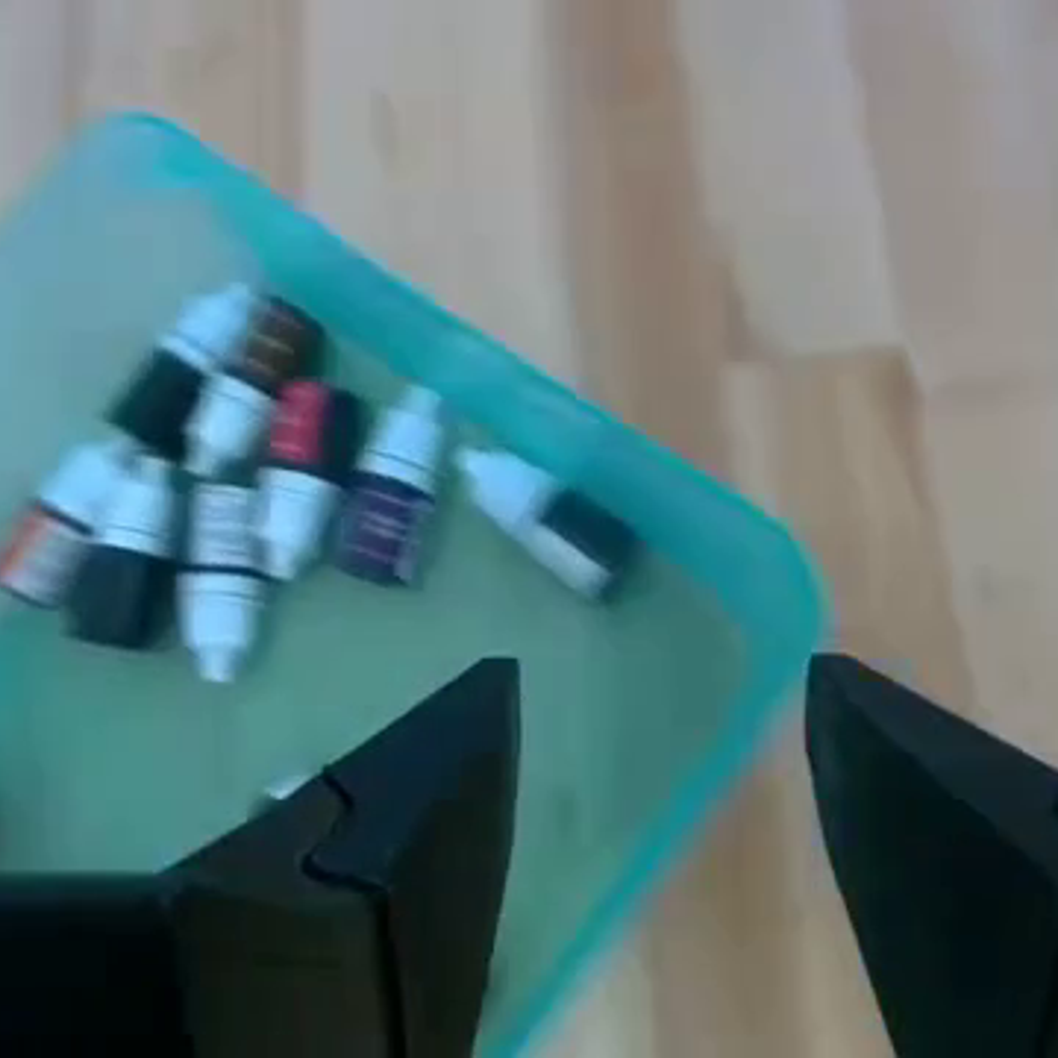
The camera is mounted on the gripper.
width of the small dark bottle at 116,601? Answer in a sentence.
The estimated width of the small dark bottle at 116,601 is 1.9 cm.
How far apart are the small dark bottle at 116,601 and the white cap at 512,489 in real space, point to point? Reply in plain English.
Straight-line distance, the small dark bottle at 116,601 to the white cap at 512,489: 9.9 cm.
Determine the length of the small dark bottle at 116,601. Answer in a sentence.
The actual length of the small dark bottle at 116,601 is close to 4.7 cm.
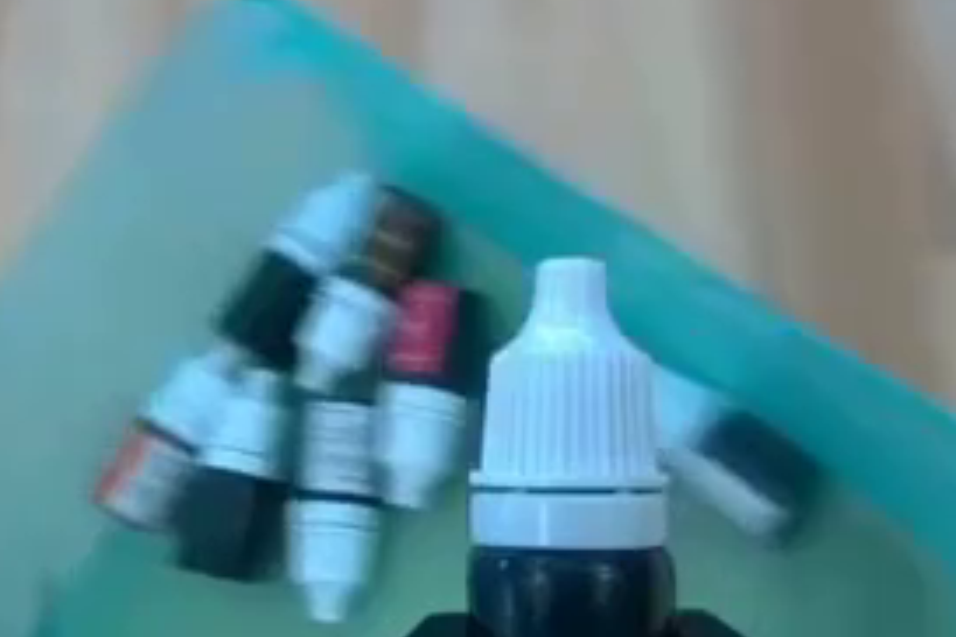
width of the white cap at 572,481? Answer in a sentence.
The estimated width of the white cap at 572,481 is 1.4 cm.
How far apart are the small dark bottle at 572,579 and the white cap at 572,481 in real space, point to point? Reply in plain English.
Straight-line distance, the small dark bottle at 572,579 to the white cap at 572,481: 0.8 cm.
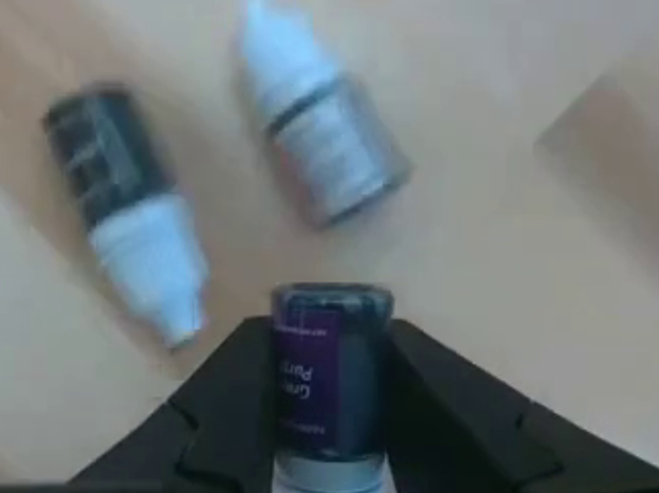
width of the small dark food coloring bottle at 121,183? Answer in a sentence.
The estimated width of the small dark food coloring bottle at 121,183 is 1.8 cm.
How far apart are the white cap at 289,62 and the small dark food coloring bottle at 121,183 in real space, point to point? Reply in plain English.
Straight-line distance, the white cap at 289,62 to the small dark food coloring bottle at 121,183: 3.9 cm.
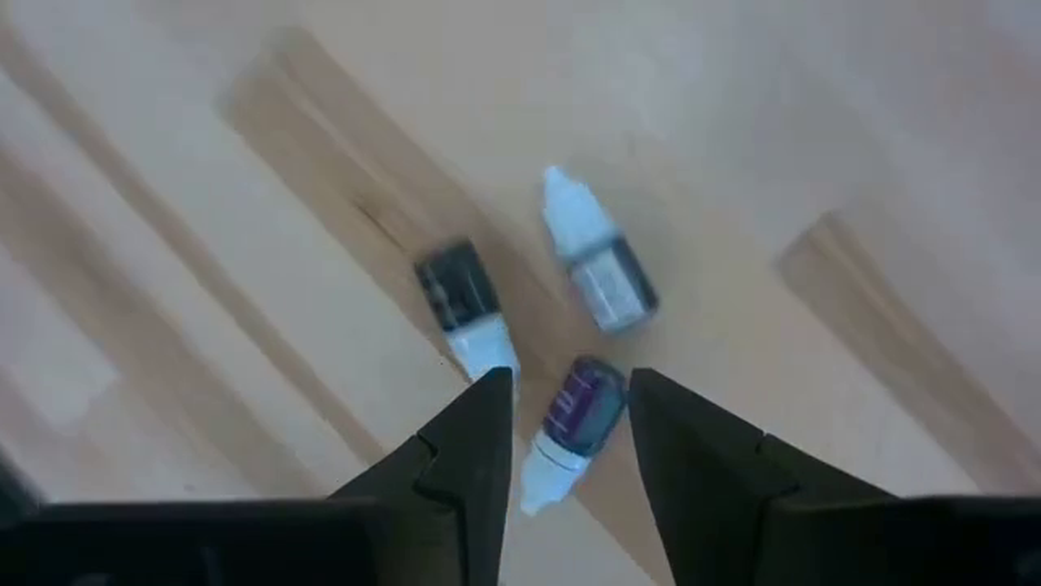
width of the small bottle at 591,244? Answer in a sentence.
The estimated width of the small bottle at 591,244 is 1.6 cm.
